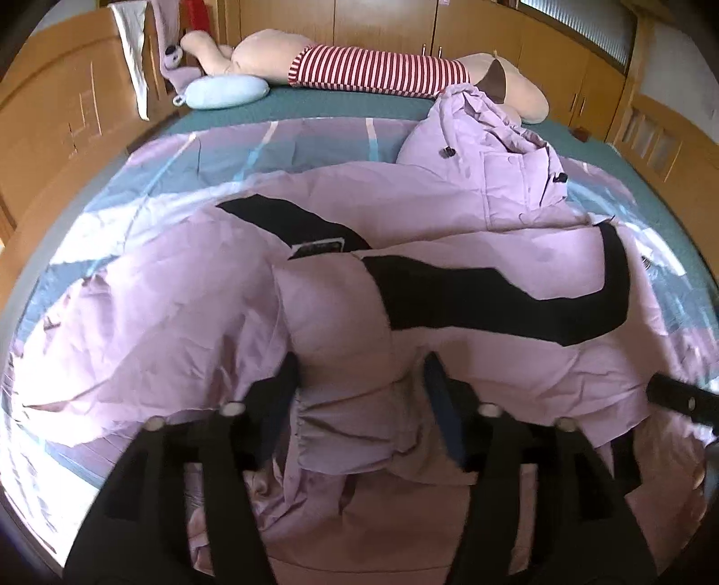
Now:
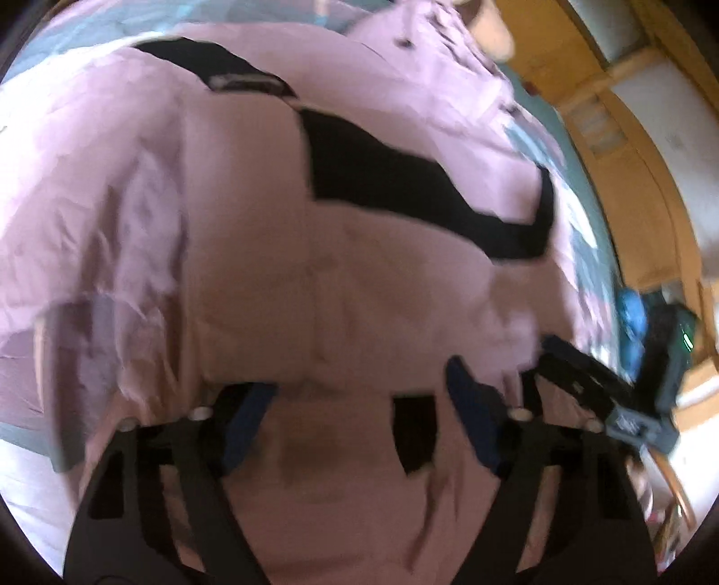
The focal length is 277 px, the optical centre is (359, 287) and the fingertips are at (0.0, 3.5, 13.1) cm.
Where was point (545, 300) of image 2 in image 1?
[640, 361]
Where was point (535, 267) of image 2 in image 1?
[620, 335]
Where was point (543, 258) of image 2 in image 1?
[627, 322]
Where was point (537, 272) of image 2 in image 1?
[624, 339]
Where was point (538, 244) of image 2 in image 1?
[618, 309]
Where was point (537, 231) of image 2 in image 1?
[616, 294]
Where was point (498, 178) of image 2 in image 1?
[561, 257]
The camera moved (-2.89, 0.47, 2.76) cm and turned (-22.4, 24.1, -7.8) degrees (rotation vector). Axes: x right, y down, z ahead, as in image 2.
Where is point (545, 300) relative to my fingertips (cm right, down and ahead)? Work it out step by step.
Same point in image 1: (640, 361)
Lens distortion: too large to triangulate
Estimated depth ≈ 24.8 cm
Right of the camera ≈ 19.9 cm
Down from the camera ≈ 1.4 cm
From the fingertips = (right, down, depth) - fingertips = (19.9, 1.4, 24.8) - (0.0, 3.5, 13.1) = (19.9, -2.1, 11.7) cm
Would the fingertips close on that exact spot? no
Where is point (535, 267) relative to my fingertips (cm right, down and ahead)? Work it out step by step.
Same point in image 1: (620, 335)
Lens distortion: too large to triangulate
Estimated depth ≈ 25.2 cm
Right of the camera ≈ 18.7 cm
Down from the camera ≈ -2.1 cm
From the fingertips = (right, down, depth) - fingertips = (18.7, -2.1, 25.2) - (0.0, 3.5, 13.1) = (18.7, -5.6, 12.1) cm
Would the fingertips close on that exact spot? no
